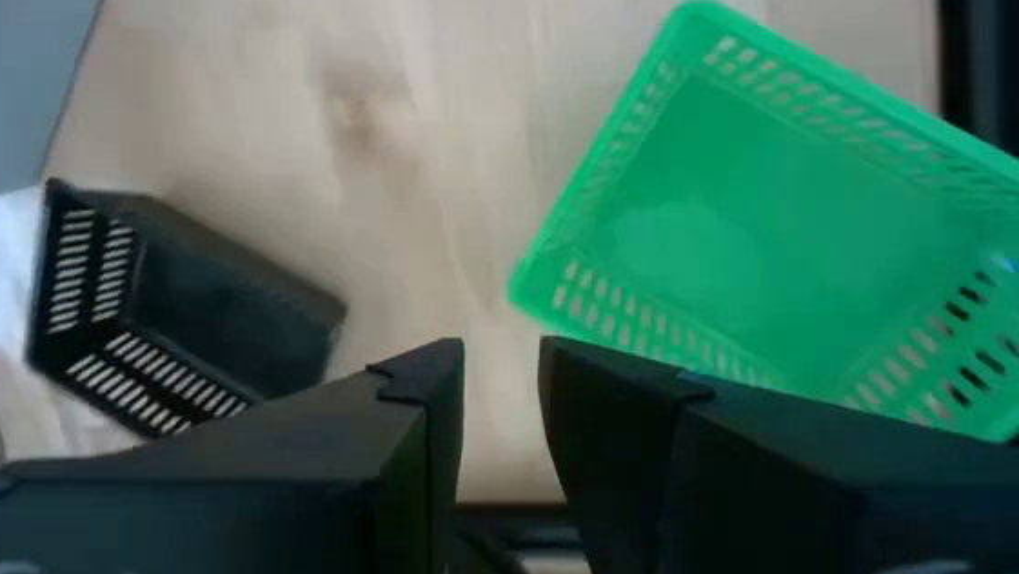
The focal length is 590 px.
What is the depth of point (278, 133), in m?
0.299
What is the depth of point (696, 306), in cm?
25.8
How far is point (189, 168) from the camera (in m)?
0.318
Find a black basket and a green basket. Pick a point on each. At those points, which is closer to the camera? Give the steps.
Black basket: pixel (180, 331), depth ≈ 34.1 cm
Green basket: pixel (774, 247), depth ≈ 24.5 cm
Depths: 24.5 < 34.1
Closer to the camera: green basket
